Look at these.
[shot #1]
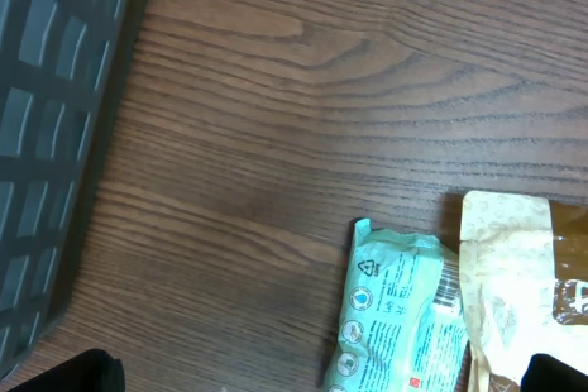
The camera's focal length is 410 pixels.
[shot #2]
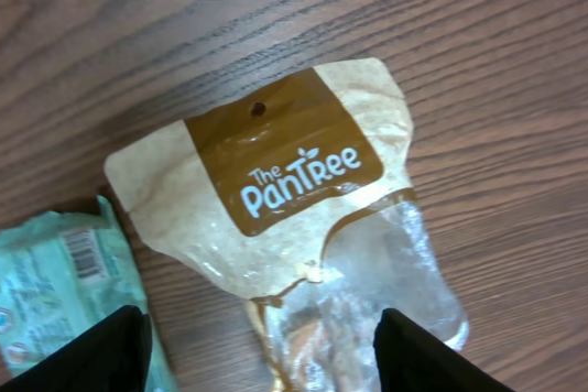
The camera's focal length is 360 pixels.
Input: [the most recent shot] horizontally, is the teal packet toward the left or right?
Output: left
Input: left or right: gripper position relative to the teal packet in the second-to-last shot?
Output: left
